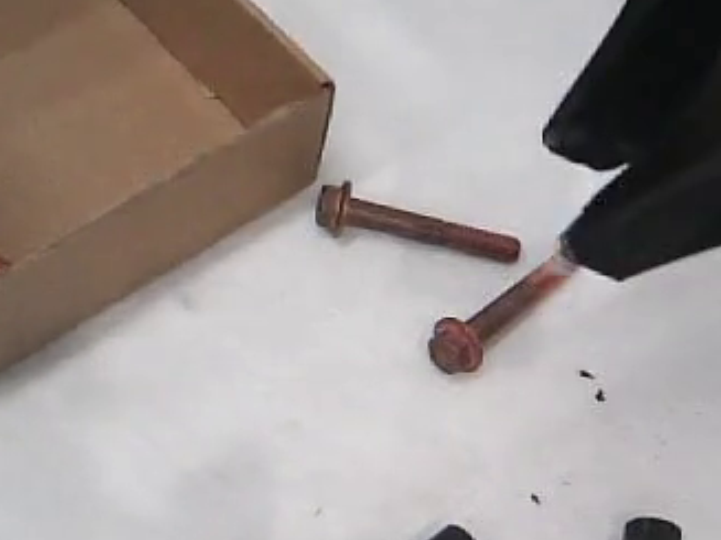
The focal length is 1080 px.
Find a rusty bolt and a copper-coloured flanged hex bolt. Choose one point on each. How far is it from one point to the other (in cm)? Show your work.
Rusty bolt: pixel (459, 342), depth ≈ 35.3 cm
Copper-coloured flanged hex bolt: pixel (340, 210), depth ≈ 37.4 cm
Gap in the image plane ≈ 6.1 cm
Depth gap = 37.4 − 35.3 = 2.1 cm
Straight-line distance = √(gap in the image plane² + depth gap²) = √(6.1² + 2.1²) = 6.5 cm
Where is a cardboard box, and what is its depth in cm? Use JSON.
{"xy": [7, 45], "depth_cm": 38.7}
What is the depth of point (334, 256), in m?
0.378
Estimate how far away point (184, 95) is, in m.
0.393
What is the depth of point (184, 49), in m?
0.392
